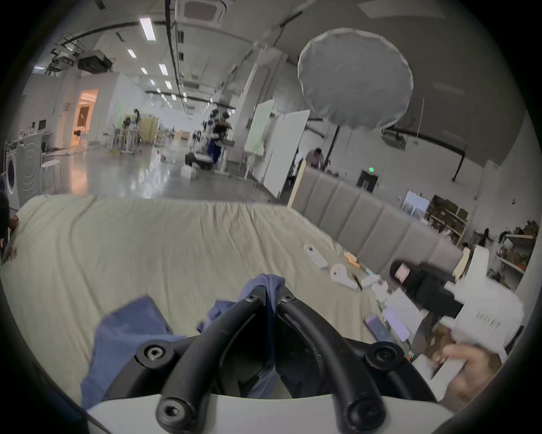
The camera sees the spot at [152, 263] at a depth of 15 inches.
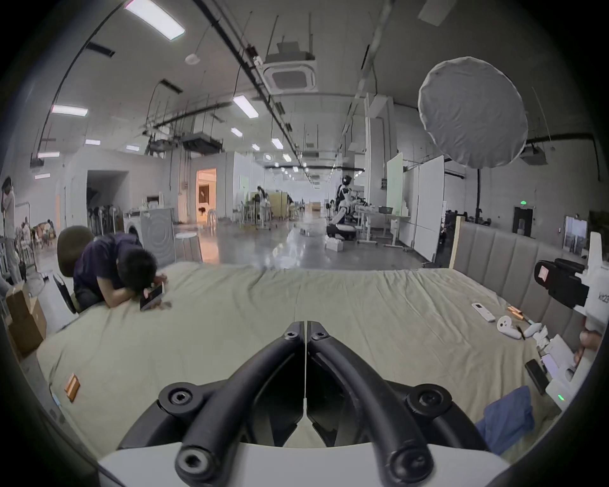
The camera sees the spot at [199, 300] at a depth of 25 inches.
